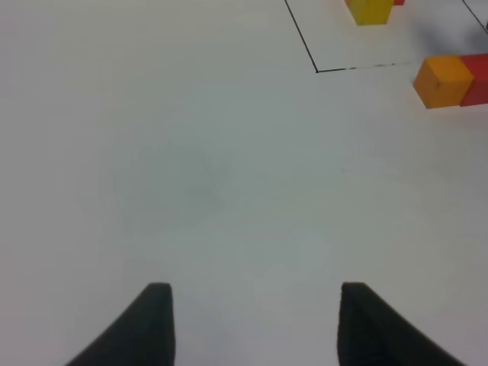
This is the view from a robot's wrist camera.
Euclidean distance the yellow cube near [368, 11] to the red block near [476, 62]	6.2 in
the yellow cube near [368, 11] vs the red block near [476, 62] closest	the red block
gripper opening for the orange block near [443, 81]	2.4 in
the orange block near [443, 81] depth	19.4 in
